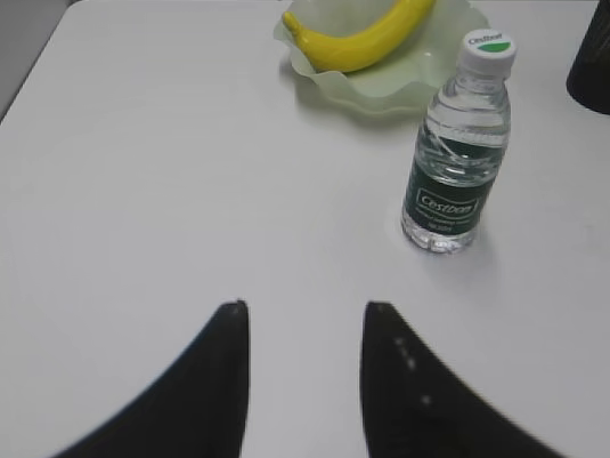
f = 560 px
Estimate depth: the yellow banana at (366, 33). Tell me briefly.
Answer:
Roughly 568 mm.
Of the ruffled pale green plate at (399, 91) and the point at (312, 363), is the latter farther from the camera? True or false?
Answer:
false
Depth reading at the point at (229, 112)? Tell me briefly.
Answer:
About 545 mm.
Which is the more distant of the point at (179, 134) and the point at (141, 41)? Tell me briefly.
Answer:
The point at (141, 41), by depth.
